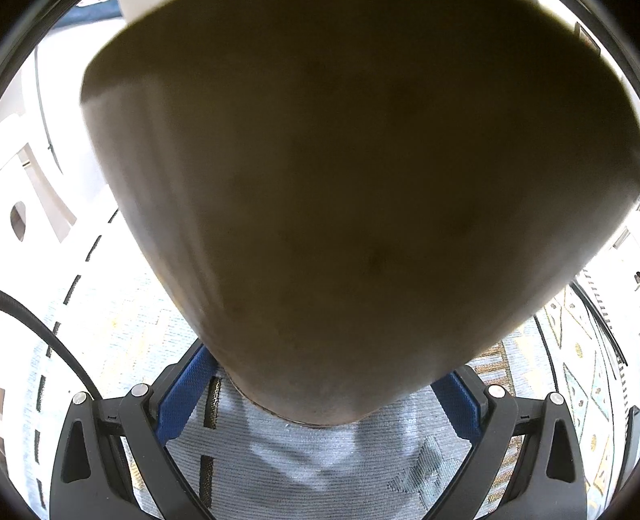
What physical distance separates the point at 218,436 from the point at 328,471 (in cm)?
5.4

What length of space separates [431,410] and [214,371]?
114 mm

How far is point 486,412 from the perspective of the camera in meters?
0.06

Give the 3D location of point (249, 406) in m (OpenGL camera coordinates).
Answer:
(-0.034, -0.071, -0.102)

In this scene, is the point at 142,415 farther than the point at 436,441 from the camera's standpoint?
No

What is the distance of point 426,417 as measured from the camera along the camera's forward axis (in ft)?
0.34

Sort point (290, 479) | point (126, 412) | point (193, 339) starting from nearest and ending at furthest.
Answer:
point (126, 412), point (290, 479), point (193, 339)

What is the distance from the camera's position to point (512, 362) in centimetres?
12.5

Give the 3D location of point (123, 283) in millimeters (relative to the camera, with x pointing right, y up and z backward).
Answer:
(-136, -15, -132)

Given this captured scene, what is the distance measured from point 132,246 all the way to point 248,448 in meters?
0.16

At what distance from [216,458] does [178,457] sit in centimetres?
2.0

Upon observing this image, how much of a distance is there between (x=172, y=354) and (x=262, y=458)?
7.2 cm

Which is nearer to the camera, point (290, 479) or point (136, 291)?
point (290, 479)

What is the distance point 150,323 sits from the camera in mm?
119

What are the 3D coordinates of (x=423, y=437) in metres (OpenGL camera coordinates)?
(0.054, -0.091, -0.096)

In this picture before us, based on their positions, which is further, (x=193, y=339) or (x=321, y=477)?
(x=193, y=339)

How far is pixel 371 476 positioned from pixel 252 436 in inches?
2.37

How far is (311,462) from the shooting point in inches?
3.38

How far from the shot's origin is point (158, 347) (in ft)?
0.36

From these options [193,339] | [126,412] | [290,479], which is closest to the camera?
[126,412]

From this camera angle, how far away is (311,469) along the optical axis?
0.08 metres

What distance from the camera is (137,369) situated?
0.326ft

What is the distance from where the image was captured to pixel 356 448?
90 millimetres
